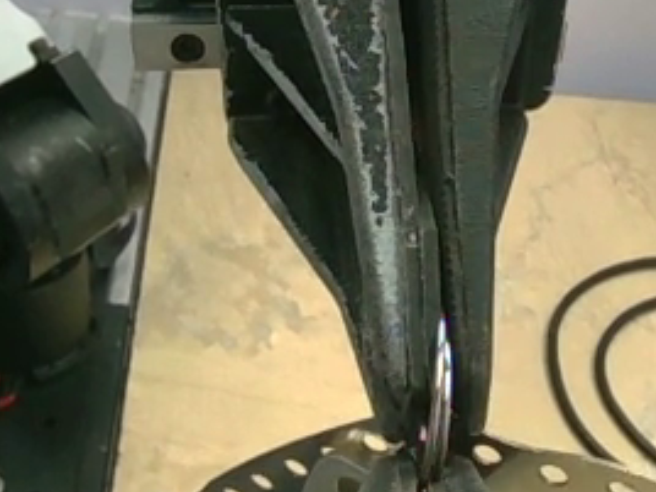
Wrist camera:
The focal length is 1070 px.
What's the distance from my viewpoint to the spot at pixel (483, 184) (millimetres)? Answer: 136
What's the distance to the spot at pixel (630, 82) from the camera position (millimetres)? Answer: 763
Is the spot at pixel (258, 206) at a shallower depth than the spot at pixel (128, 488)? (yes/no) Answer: No
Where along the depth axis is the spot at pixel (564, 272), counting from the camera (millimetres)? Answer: 602
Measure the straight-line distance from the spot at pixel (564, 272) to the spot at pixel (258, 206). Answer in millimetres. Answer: 180
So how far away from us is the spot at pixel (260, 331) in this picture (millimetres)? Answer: 547
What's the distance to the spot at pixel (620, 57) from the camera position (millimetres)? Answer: 751
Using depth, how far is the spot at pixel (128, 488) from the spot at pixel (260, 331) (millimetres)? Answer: 110
